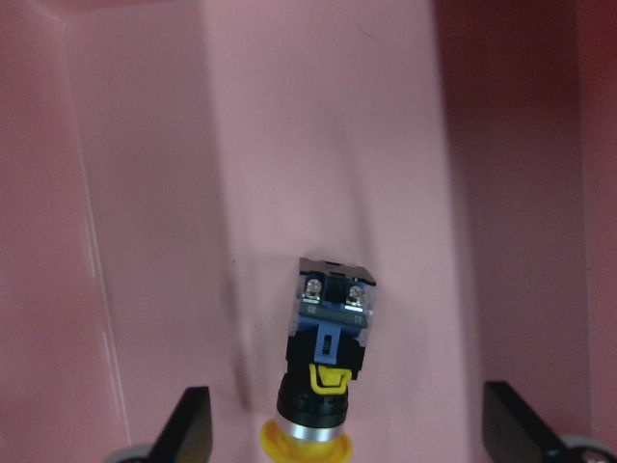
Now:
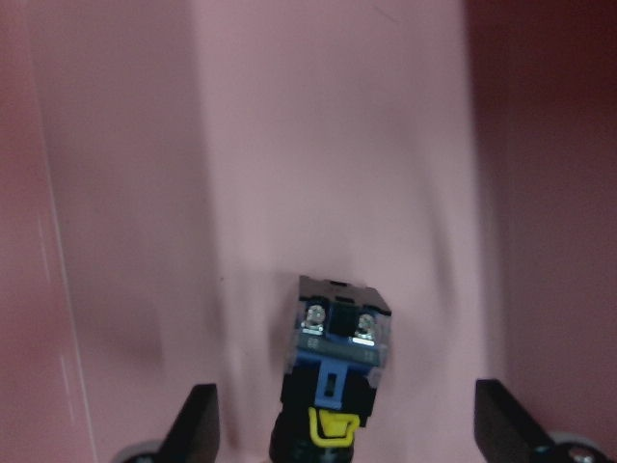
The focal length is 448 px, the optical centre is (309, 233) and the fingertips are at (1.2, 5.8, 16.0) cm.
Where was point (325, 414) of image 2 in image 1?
[323, 368]
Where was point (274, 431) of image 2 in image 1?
[280, 389]
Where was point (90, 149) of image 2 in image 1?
[118, 152]
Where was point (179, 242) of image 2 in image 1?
[196, 232]
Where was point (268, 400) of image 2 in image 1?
[275, 366]
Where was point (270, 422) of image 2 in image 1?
[277, 382]
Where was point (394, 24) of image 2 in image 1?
[376, 43]
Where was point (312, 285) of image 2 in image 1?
[310, 264]
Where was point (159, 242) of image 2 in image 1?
[179, 233]
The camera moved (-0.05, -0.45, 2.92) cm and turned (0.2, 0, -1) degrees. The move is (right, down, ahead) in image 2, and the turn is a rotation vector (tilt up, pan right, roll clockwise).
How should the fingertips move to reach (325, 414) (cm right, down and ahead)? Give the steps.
Match in image 1: (323, 368)
Lens distortion: small
Without the rotation = (323, 368) rotated by (-0.2, 0, 1) degrees = (321, 370)
Parallax in y = 370 - 414 = -44 px
Pixels from centre = 370 - 233 = 137 px
Depth = (focal length * move down - pixels from centre * move ahead) / parallax = (448 * (-0.45) - 137 * 2.92) / (-44) = (-201.6 - 400.04) / (-44) = -601.64 / (-44) = 13.7 cm
Right of the camera = (x - centre x) * depth / focal length = (325 - 309) * 13.7 / 448 = 0.5 cm
Down from the camera = (y - centre y) * depth / focal length = (414 - 233) * 13.7 / 448 = 5.5 cm
Offset = (right, down, depth) - fingertips = (0.5, 5.5, 13.7) - (1.2, 5.8, 16.0) = (-0.7, -0.3, -2.3) cm
Is that point where the fingertips would close? yes
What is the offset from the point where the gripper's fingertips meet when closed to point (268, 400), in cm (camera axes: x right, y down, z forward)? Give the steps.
Match in image 1: (275, 366)
Lens distortion: small
Without the rotation = (275, 366) rotated by (-0.2, 0, 1) degrees = (273, 367)
Parallax in y = 367 - 400 = -33 px
Pixels from centre = 367 - 233 = 134 px
Depth = (focal length * move down - pixels from centre * move ahead) / parallax = (448 * (-0.45) - 134 * 2.92) / (-33) = (-201.6 - 391.28) / (-33) = -592.88 / (-33) = 18.0 cm
Right of the camera = (x - centre x) * depth / focal length = (268 - 309) * 18.0 / 448 = -1.6 cm
Down from the camera = (y - centre y) * depth / focal length = (400 - 233) * 18.0 / 448 = 6.7 cm
Offset = (right, down, depth) - fingertips = (-1.6, 6.7, 18.0) - (1.2, 5.8, 16.0) = (-2.8, 0.9, 2.0) cm
Is that point where the fingertips would close? no
